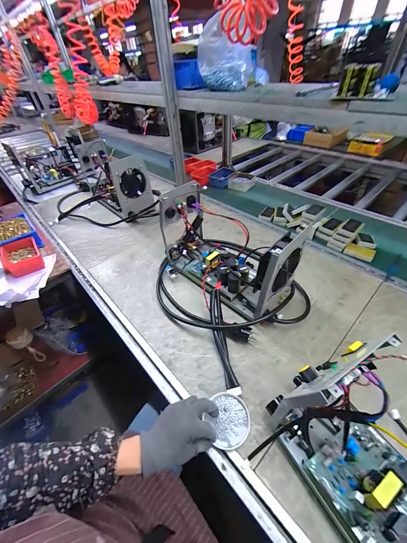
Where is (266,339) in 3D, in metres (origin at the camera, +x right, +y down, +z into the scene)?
(0.152, 0.165, 0.519)

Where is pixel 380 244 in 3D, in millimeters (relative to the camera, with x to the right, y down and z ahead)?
(675, -102, 828)

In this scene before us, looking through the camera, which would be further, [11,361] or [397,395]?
[11,361]

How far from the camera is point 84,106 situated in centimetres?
121.0

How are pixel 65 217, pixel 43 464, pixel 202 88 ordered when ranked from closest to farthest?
pixel 43 464 → pixel 202 88 → pixel 65 217

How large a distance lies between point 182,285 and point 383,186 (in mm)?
1120

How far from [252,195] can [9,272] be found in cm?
98.4

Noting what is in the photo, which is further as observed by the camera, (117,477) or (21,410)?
(21,410)

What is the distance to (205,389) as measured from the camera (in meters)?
0.452

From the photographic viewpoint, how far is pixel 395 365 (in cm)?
45.6

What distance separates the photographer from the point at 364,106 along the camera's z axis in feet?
1.650

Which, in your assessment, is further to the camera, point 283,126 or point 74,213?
point 283,126

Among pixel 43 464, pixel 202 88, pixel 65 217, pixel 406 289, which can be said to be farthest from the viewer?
pixel 65 217

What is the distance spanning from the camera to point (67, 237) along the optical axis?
881mm

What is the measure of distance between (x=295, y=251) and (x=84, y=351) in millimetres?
984

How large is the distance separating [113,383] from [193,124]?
5.121ft

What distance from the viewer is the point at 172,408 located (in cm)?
37.8

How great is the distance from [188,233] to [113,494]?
604 mm

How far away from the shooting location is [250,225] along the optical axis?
903 millimetres

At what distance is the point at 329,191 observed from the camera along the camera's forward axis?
1.093 metres

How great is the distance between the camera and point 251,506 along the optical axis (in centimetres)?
33.0

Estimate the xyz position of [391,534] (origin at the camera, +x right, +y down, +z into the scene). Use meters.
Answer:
(0.242, 0.338, 0.271)

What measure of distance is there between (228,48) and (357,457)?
3.445ft
